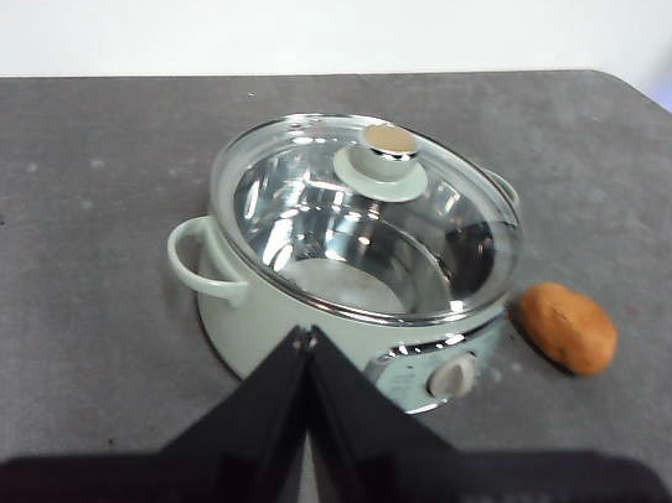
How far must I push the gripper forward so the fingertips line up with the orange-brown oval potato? 31.3cm.
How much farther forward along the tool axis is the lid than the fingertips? 38.6cm.
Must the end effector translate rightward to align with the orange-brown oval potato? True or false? True.
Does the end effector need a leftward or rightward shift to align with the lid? Right.
